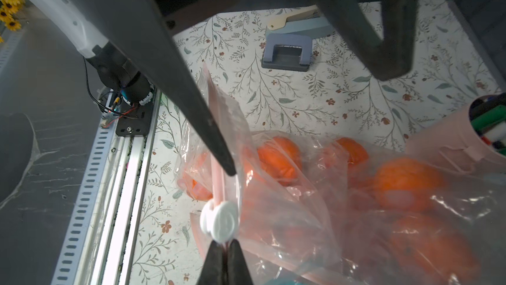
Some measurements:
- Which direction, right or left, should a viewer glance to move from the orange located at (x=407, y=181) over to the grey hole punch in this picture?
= left
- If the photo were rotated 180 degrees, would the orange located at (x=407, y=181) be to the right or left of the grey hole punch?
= left
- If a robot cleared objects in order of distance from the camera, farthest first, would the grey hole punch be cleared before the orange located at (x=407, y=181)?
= yes
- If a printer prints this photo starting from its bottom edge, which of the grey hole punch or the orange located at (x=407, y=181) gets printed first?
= the orange
